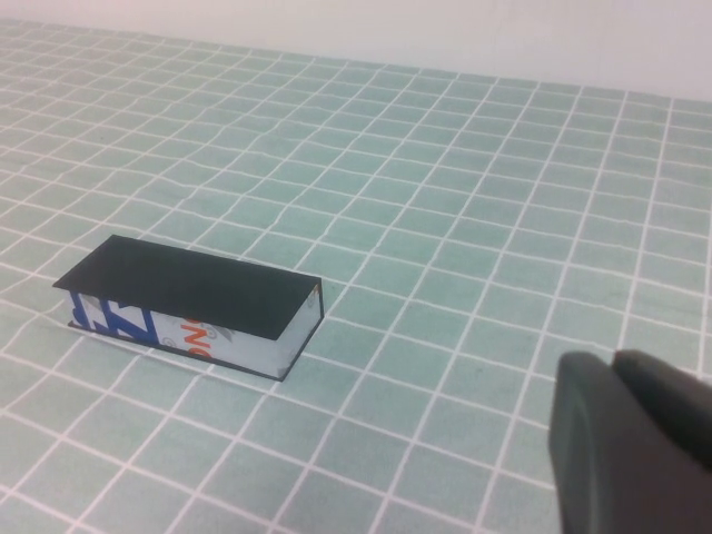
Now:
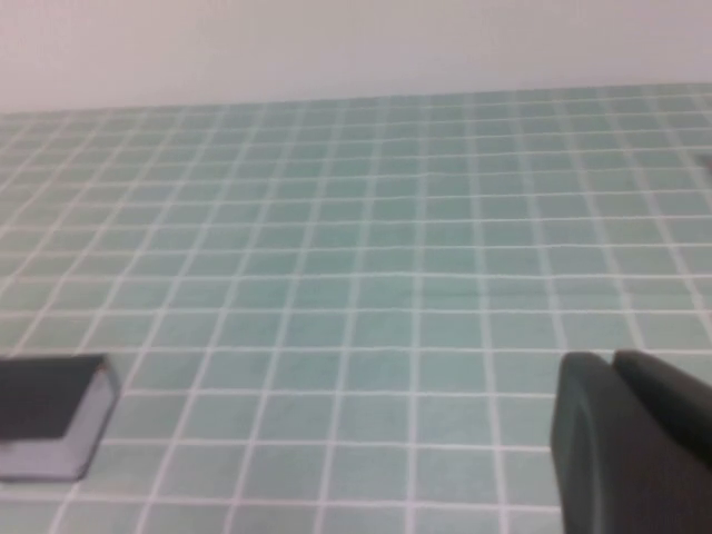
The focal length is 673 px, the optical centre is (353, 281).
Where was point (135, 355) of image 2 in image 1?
[342, 286]
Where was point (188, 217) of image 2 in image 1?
[407, 173]
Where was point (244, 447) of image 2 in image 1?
[429, 395]
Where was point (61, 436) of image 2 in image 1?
[275, 340]
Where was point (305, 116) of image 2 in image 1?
[538, 98]
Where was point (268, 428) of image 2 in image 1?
[454, 385]
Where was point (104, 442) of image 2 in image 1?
[303, 353]
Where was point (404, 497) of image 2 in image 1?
hidden
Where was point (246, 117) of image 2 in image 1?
[477, 89]
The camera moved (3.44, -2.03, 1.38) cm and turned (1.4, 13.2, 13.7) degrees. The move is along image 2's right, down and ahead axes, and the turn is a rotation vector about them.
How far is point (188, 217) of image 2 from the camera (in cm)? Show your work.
Match in image 1: (407, 173)
Lens distortion: small
Without the rotation = (407, 173) rotated by (-1.4, -13.2, -13.7) degrees = (227, 197)
Shift in x = 227 - 188 = 39 px
Pixels from centre = 227 - 353 = -126 px
Depth = (focal length * move right - pixels from centre * move ahead) / shift = (673 * 3.44 - (-126) * 1.38) / 39 = (2315.12 - (-173.88)) / 39 = 2489 / 39 = 63.8 cm
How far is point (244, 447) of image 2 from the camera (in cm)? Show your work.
Match in image 1: (429, 395)
Lens distortion: small
Without the rotation = (429, 395) rotated by (-1.4, -13.2, -13.7) degrees = (302, 409)
Shift in x = 302 - 244 = 58 px
Pixels from centre = 302 - 353 = -51 px
Depth = (focal length * move right - pixels from centre * move ahead) / shift = (673 * 3.44 - (-51) * 1.38) / 58 = (2315.12 - (-70.38)) / 58 = 2385.5 / 58 = 41.1 cm
